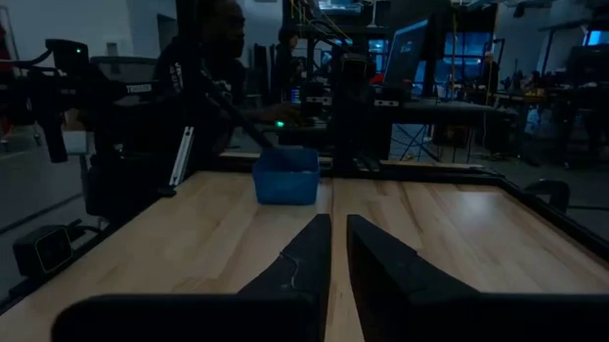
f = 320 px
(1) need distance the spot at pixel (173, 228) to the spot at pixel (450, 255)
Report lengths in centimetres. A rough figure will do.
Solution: 42 centimetres
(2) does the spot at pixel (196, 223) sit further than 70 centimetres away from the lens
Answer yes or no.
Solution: no
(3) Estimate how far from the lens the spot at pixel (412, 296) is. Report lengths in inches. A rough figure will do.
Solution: 2 inches
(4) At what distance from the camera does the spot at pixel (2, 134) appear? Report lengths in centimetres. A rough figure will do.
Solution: 393 centimetres
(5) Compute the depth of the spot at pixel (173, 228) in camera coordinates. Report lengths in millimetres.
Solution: 503 millimetres
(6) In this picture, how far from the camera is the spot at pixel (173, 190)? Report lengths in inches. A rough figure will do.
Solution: 25 inches
